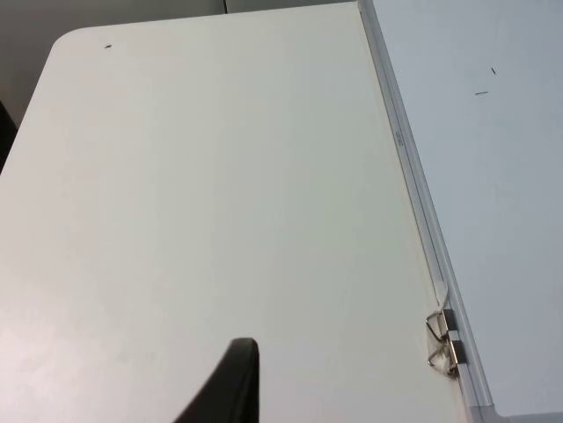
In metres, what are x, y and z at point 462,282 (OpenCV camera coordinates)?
(0.146, 0.050, 0.444)

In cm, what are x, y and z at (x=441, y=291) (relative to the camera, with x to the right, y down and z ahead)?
(12.8, 5.7, 44.1)

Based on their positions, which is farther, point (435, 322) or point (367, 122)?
point (367, 122)

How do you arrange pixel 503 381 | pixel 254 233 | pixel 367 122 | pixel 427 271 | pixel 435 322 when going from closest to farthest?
pixel 503 381 → pixel 435 322 → pixel 427 271 → pixel 254 233 → pixel 367 122

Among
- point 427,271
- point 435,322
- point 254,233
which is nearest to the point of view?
point 435,322

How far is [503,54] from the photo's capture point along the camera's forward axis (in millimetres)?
626

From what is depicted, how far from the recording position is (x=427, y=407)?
38.9cm

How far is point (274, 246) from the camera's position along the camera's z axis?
0.492 metres

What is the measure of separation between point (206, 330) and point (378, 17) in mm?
475

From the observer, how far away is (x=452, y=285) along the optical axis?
1.455ft

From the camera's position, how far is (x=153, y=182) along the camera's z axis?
55.8 centimetres

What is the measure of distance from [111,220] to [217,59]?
273 mm

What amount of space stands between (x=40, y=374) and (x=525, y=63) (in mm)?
579

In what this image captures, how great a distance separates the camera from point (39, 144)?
2.015 ft

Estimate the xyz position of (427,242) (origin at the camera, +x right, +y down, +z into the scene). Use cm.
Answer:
(12.5, 1.9, 47.3)

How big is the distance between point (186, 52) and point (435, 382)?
20.20 inches

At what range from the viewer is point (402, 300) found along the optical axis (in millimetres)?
445

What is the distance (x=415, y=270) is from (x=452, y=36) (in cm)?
34.3

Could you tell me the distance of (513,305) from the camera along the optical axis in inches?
16.81

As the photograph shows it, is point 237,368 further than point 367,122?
No

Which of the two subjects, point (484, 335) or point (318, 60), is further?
point (318, 60)

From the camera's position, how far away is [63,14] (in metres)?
0.815

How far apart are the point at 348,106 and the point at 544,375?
1.126 ft
